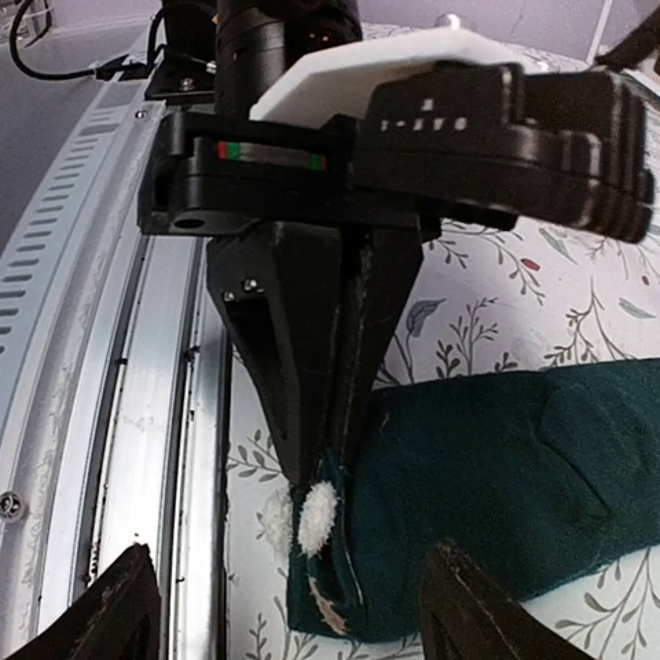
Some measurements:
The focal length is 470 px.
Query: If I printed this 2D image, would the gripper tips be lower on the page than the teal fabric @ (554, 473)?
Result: yes
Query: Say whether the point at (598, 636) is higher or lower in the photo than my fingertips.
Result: lower
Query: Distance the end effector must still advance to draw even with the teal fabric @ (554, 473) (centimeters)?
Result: 4.5
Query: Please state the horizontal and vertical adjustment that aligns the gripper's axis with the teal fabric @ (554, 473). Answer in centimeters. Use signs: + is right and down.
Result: 9.6, 2.2
